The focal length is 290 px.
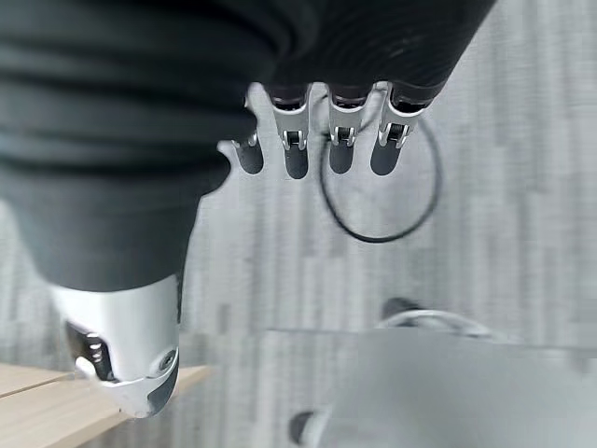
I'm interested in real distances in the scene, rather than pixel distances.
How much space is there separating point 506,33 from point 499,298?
0.552 m

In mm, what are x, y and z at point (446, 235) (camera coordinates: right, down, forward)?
(324, -7, 581)

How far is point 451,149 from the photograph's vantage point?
60.5 cm

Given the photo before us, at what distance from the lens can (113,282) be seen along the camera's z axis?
0.066m

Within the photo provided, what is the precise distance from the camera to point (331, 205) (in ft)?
2.109

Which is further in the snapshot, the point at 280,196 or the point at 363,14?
the point at 280,196

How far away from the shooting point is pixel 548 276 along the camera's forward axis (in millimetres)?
534

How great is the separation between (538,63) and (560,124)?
0.139 metres

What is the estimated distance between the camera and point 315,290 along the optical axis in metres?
0.619

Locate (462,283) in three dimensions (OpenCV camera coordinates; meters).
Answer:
(0.342, 0.084, 0.559)

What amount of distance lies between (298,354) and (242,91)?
0.610 m

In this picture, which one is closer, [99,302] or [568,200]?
[99,302]

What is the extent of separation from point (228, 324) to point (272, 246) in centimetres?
20.0

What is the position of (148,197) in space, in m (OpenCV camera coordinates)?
(-0.027, -0.009, 0.061)

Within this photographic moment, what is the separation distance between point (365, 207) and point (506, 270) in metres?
0.284

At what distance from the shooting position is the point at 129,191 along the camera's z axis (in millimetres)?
58

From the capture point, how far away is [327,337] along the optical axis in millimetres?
598

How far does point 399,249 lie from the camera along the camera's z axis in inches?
23.40

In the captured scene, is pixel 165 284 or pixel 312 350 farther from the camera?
pixel 312 350

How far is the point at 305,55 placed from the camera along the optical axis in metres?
0.071

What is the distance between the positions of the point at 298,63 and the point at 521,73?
2.535ft
